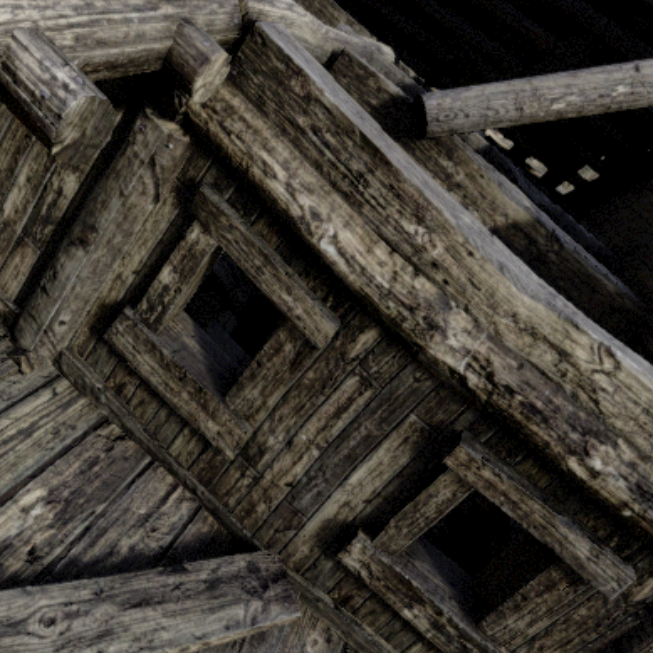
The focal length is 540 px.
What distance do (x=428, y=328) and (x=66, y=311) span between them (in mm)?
2712

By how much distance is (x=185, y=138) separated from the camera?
3439 mm

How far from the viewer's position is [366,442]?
3948 millimetres

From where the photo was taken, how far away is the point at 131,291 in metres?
4.04

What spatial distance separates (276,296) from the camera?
3648 mm

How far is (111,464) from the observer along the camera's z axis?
13.7 feet

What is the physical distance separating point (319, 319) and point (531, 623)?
8.35 feet

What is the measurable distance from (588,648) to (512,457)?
1465 millimetres

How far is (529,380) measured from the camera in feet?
11.1

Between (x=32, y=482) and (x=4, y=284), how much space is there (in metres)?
1.58

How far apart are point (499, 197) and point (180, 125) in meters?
3.34

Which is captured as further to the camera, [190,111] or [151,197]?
[151,197]

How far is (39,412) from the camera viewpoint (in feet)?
13.3

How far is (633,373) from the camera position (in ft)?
10.8

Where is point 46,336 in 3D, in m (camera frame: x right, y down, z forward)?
(-2.20, 0.07, 4.12)

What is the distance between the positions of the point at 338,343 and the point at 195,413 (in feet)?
4.15

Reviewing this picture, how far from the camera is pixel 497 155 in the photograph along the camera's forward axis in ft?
22.4

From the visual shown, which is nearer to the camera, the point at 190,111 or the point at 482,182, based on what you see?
the point at 190,111

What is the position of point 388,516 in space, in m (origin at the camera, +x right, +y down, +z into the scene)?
(0.43, 1.34, 4.09)

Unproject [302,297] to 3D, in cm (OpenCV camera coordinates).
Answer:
(-16, -20, 359)

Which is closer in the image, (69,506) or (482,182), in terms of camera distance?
(69,506)

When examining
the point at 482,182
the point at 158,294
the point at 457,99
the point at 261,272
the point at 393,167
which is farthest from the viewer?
the point at 482,182

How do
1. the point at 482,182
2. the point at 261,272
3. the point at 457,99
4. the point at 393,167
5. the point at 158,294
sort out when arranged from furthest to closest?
the point at 482,182, the point at 457,99, the point at 158,294, the point at 261,272, the point at 393,167
